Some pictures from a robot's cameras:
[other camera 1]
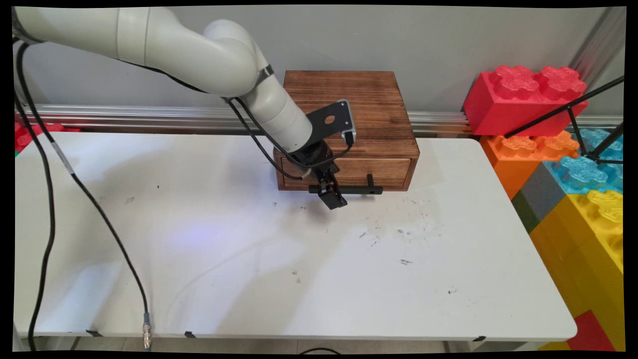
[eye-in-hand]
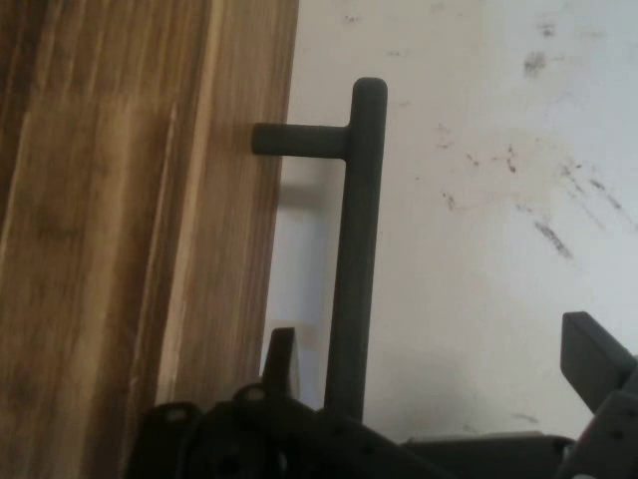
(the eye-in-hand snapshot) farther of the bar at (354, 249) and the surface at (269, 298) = surface at (269, 298)
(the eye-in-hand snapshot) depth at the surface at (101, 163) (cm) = 18.6
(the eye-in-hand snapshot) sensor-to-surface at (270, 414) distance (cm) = 11.6
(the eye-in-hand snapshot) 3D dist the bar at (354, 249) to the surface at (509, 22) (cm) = 17.0
